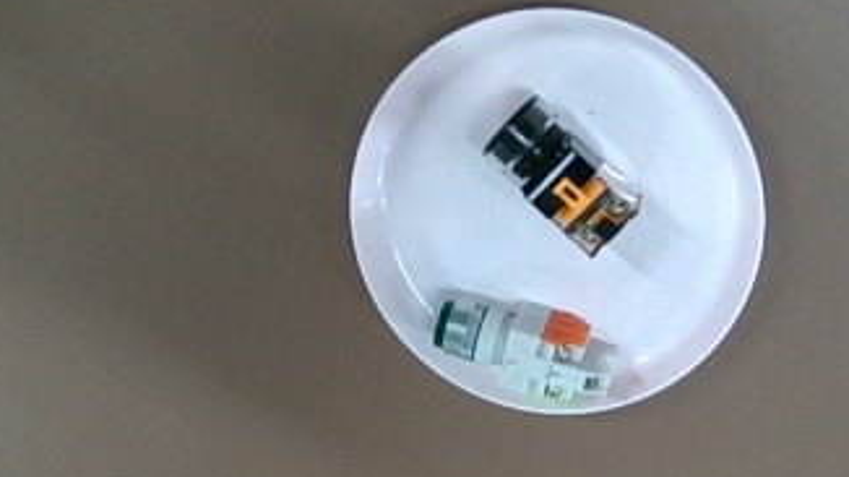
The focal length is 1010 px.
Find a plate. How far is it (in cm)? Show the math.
Pixel: (444, 225)
Endpoints: (352, 211), (764, 211)
Span in the image = 764 - 352 = 412 px
Physical span ≈ 18.3 cm
Depth = focal length × physical span / span in the image = 1010 × 18.3 / 412 = 44.9 cm
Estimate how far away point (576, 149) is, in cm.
42.0
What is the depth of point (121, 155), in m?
0.495
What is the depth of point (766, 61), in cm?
42.1
